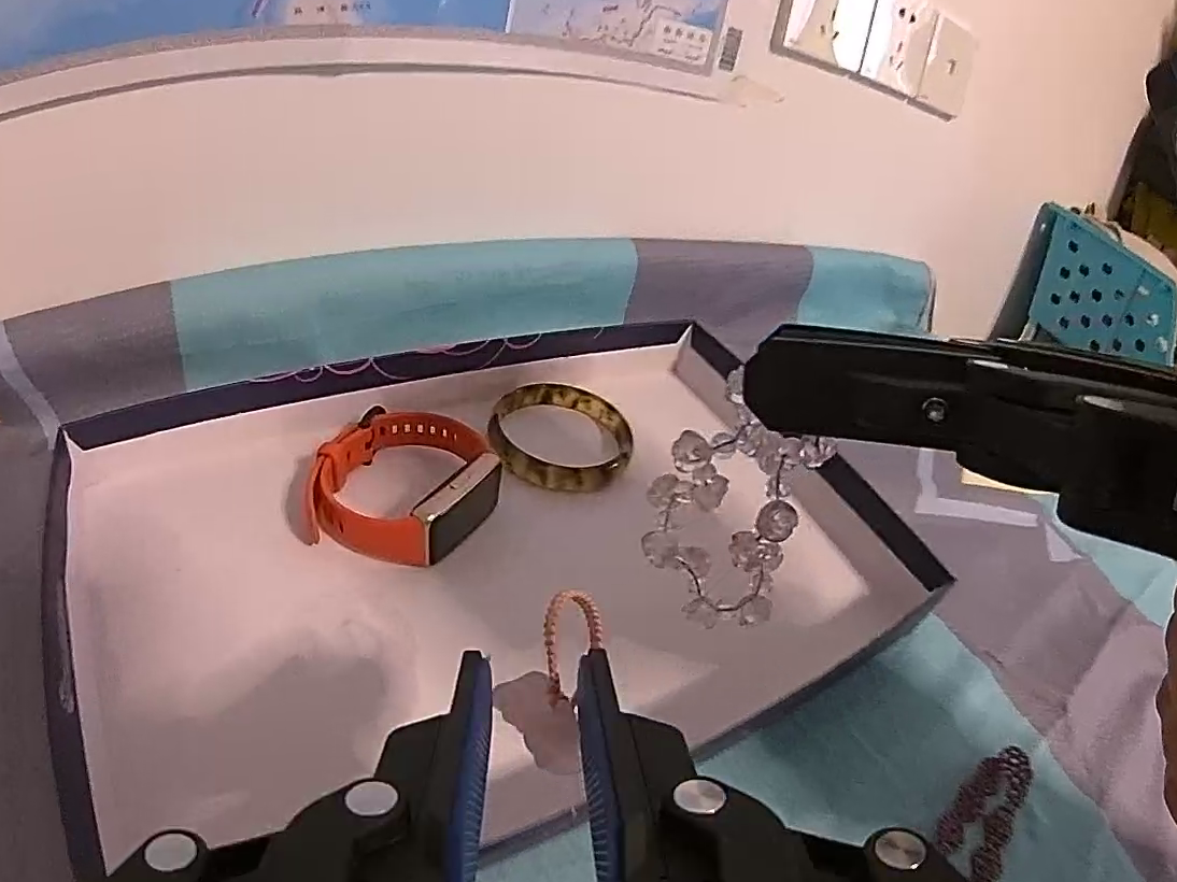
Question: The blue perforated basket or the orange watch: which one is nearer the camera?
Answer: the orange watch

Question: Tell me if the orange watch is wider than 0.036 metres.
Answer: yes

